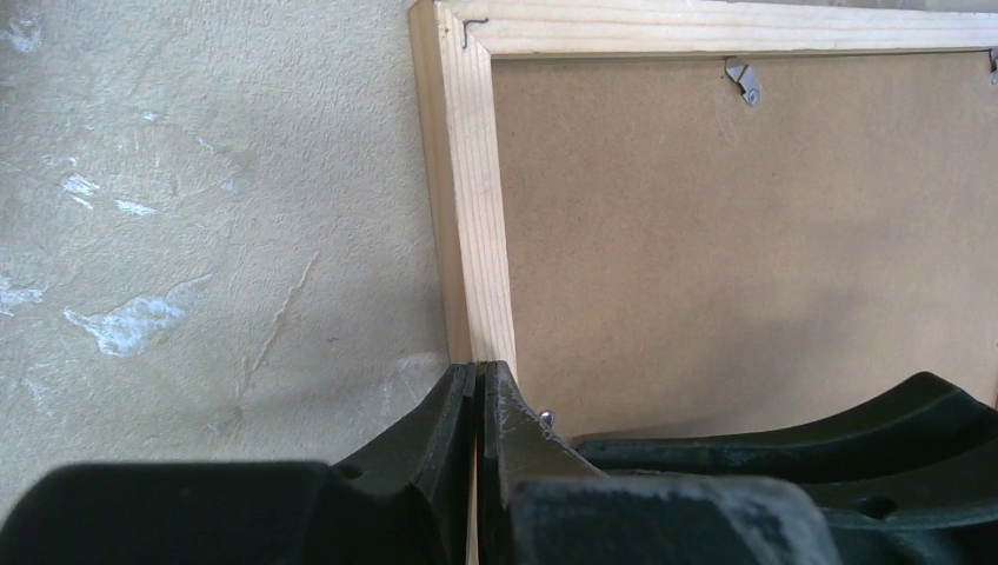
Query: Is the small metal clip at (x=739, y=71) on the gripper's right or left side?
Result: right
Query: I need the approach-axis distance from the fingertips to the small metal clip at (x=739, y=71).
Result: approximately 108 mm
